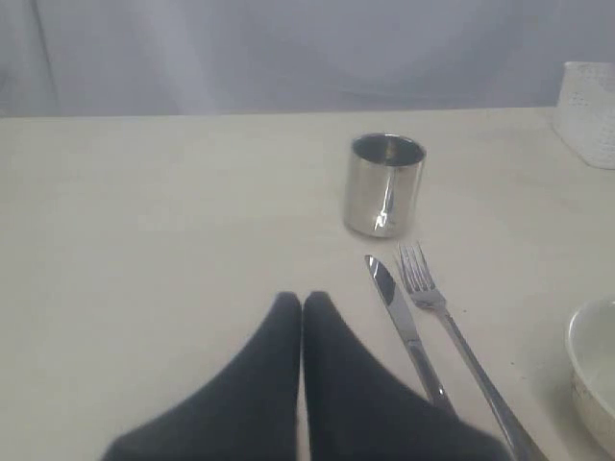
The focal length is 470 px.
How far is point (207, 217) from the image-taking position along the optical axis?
46.8cm

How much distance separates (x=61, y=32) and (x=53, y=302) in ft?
1.692

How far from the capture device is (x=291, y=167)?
56.2 centimetres

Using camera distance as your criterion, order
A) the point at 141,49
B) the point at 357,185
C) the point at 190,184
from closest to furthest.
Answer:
the point at 357,185
the point at 190,184
the point at 141,49

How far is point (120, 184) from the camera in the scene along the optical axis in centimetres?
51.7

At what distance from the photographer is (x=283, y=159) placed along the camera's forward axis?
1.896 feet

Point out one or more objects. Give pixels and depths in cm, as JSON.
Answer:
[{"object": "steel cup", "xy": [384, 185], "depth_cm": 41.2}]

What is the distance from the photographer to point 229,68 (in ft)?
2.558

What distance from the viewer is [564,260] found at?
16.79 inches

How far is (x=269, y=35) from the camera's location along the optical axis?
2.480ft

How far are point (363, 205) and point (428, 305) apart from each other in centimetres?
10.9

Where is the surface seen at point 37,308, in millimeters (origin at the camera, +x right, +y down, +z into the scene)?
(-203, 76, 362)

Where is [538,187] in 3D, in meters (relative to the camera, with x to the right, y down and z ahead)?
(0.262, -0.024, 0.537)

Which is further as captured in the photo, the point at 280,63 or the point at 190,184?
the point at 280,63

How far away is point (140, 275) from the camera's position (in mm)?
396

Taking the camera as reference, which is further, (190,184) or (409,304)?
(190,184)

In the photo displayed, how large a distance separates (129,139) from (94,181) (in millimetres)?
108

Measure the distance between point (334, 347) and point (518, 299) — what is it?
0.346 meters
